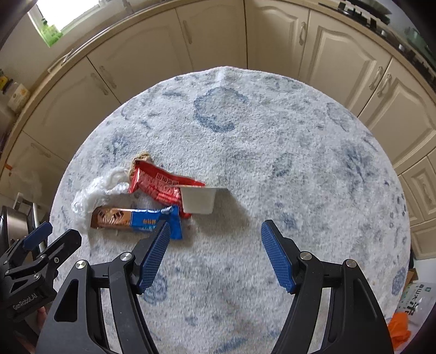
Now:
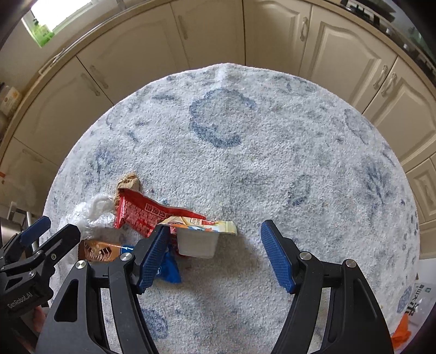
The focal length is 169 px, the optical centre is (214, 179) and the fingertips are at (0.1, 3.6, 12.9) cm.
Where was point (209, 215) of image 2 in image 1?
[207, 182]
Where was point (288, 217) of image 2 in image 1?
[273, 185]
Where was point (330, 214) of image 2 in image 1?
[311, 185]
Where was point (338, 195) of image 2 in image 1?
[318, 170]
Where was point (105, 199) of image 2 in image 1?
[121, 172]
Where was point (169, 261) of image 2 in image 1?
[173, 220]
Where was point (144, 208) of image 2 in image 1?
[155, 177]
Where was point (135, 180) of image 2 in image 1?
[148, 157]
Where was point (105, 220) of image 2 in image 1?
[120, 187]
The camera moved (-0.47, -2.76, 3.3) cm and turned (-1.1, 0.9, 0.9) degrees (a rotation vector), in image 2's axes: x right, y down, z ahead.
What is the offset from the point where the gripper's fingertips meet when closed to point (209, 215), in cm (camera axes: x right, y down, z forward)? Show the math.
In image 1: (207, 182)
Lens distortion: small
Without the rotation = (207, 182) rotated by (1.1, -0.9, -0.9) degrees = (204, 179)
Shift in y = 179 - 215 = -36 px
Pixels from centre = 179 - 179 = 0 px
Depth = (focal length * move down - pixels from centre * move ahead) / shift = (169 * (-2.76) - 0 * 3.3) / (-36) = (-466.44 - 0) / (-36) = -466.44 / (-36) = 13.0 cm
Right of the camera = (x - centre x) * depth / focal length = (209 - 214) * 13.0 / 169 = -0.4 cm
Down from the camera = (y - centre y) * depth / focal length = (215 - 179) * 13.0 / 169 = 2.8 cm
Offset = (right, down, depth) - fingertips = (-0.4, 2.8, 13.0) - (0.1, 3.6, 12.9) = (-0.5, -0.8, 0.1) cm
Is that point where the fingertips would close? yes
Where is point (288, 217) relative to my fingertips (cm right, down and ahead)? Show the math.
In image 1: (273, 185)
Lens distortion: too large to triangulate
Depth: about 11.9 cm
Right of the camera: about 5.8 cm
Down from the camera: about 3.0 cm
Offset = (right, down, depth) - fingertips = (5.8, 3.0, 11.9) - (0.1, 3.6, 12.9) = (5.7, -0.6, -1.0) cm
Is that point where the fingertips would close? no
